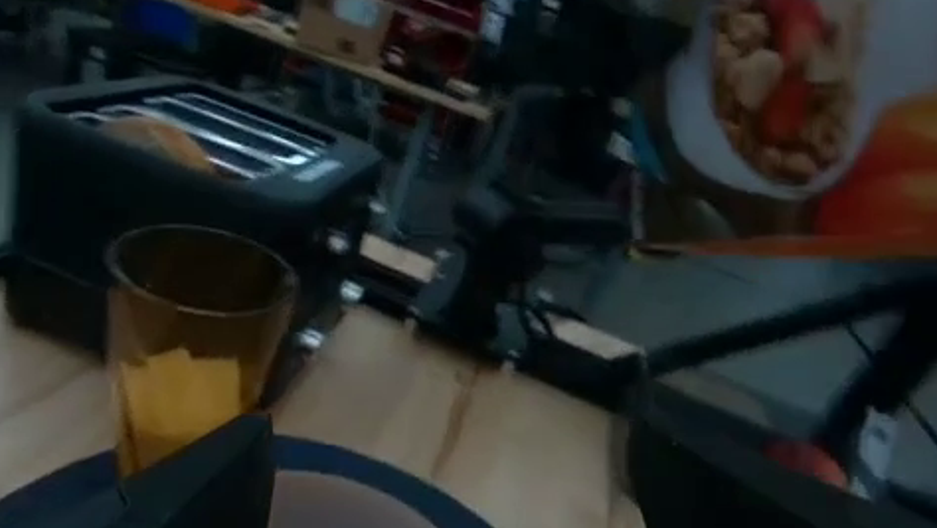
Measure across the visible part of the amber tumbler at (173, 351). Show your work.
Actual span ≈ 8.4 cm
Edges: (107, 351), (275, 351)
Apparent span = 275 − 107 = 168 px
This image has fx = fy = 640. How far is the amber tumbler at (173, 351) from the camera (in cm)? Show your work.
Depth = focal length × actual span / apparent span = 640 × 8.4 / 168 = 32.0 cm
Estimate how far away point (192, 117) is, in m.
0.528
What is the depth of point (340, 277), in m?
0.567
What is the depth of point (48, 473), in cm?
37.9
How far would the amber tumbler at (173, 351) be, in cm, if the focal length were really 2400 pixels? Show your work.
Depth = focal length × actual span / apparent span = 2400 × 8.4 / 168 = 120.0 cm
